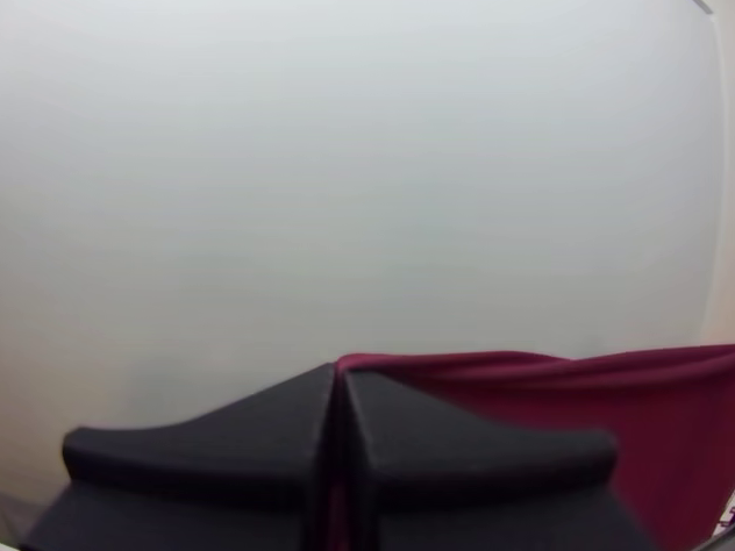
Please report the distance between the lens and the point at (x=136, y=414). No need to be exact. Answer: approximately 21 inches
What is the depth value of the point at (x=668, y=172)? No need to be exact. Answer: approximately 28 inches
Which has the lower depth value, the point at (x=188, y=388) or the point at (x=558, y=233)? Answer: the point at (x=188, y=388)
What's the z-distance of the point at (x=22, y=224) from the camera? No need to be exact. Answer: approximately 17 inches
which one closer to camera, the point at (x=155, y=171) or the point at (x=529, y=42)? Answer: the point at (x=155, y=171)
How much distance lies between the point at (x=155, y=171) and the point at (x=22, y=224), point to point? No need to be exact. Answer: approximately 10 inches
